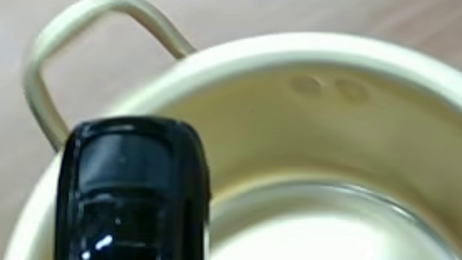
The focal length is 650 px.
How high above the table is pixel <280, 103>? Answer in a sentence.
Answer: Pixel <280, 103> is 2 inches above the table.
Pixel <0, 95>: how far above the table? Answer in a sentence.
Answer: Relative to the table, the height of pixel <0, 95> is 0 inches.
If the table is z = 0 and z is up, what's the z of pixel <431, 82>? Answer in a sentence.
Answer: Relative to the table, the height of pixel <431, 82> is 3 inches.
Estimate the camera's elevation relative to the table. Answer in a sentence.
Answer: The lens's height over the table is 9 inches.
